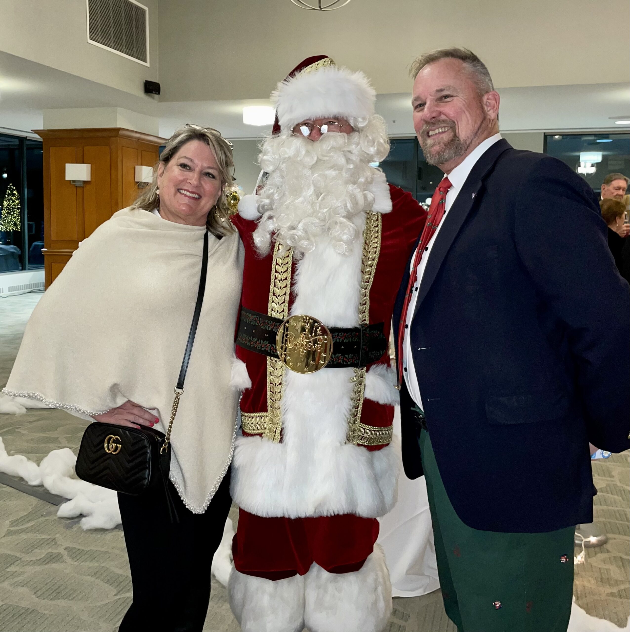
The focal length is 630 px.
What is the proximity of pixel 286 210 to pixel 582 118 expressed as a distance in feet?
29.0

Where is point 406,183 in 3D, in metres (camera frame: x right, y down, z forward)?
(1.73, -2.51, 11.91)

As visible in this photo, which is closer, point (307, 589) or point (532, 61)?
point (307, 589)

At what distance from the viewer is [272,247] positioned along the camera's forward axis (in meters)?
1.86

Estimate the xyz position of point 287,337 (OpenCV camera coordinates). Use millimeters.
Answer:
(-77, 60, 1758)

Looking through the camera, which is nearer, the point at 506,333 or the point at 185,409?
the point at 506,333

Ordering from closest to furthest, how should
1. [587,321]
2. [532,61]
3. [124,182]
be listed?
[587,321], [532,61], [124,182]

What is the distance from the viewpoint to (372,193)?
1.89 metres

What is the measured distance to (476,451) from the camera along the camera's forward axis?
140cm

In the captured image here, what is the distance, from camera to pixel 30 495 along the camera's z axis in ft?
11.3

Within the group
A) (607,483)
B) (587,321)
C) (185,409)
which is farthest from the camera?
(607,483)

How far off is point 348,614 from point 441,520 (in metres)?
0.48

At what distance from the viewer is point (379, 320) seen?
1860mm

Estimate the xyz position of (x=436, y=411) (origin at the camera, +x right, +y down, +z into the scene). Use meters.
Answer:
(0.28, 0.22, 1.45)

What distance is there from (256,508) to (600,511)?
7.69 feet

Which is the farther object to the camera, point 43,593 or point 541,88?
point 541,88

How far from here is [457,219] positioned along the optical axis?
1.44 metres

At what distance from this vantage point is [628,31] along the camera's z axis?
21.4 feet

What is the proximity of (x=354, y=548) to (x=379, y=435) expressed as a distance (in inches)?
12.9

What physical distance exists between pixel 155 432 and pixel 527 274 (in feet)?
3.52

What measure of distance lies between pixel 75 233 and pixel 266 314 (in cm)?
784

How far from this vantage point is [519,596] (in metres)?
1.40

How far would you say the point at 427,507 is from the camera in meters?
2.51
